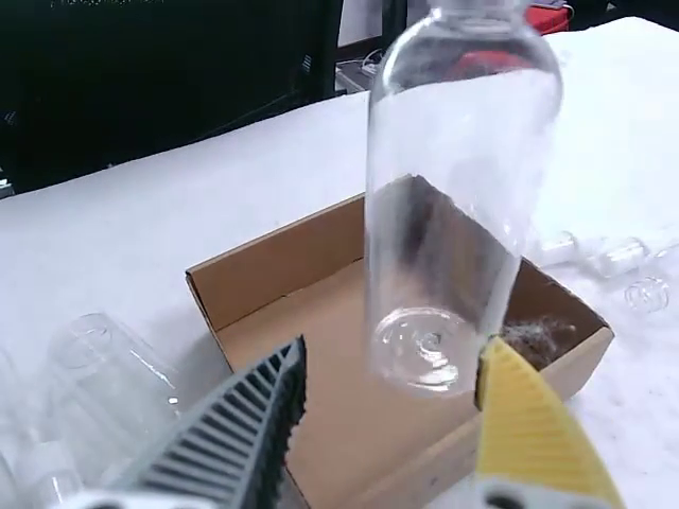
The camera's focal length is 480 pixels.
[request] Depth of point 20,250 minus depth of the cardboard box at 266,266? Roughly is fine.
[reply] Roughly 8 cm farther from the camera.
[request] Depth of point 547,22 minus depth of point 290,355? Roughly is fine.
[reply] Roughly 132 cm farther from the camera.
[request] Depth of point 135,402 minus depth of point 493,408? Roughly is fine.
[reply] Roughly 17 cm farther from the camera.
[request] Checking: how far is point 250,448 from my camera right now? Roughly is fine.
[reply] Somewhere near 9 cm.
